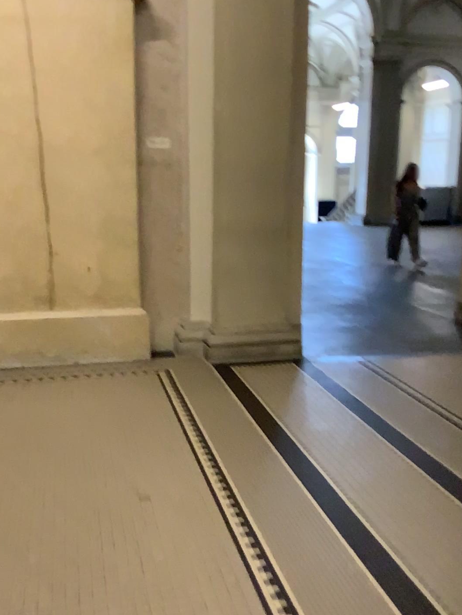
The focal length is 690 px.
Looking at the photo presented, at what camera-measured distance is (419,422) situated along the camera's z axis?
391cm

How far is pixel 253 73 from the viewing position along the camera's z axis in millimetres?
4856

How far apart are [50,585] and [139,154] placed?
3.28 metres

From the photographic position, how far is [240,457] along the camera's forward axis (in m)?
3.39

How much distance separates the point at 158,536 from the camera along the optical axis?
2653 millimetres

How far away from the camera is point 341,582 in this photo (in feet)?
7.79

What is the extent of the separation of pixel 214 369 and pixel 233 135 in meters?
1.68

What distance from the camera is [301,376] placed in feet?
15.6

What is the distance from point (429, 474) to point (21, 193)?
325 centimetres

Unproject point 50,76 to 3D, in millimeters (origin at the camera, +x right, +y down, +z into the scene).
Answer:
(-1223, -1569, 4686)

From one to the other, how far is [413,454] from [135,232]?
257cm

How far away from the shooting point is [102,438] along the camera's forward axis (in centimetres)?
364

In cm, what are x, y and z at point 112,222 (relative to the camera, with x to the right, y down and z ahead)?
(-85, -61, 496)

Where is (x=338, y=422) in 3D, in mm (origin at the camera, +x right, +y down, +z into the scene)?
(607, 651, 3899)

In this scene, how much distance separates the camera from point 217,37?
479 cm

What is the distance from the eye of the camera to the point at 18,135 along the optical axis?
4703mm

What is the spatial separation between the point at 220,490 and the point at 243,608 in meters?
0.84

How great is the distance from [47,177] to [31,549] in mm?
2930
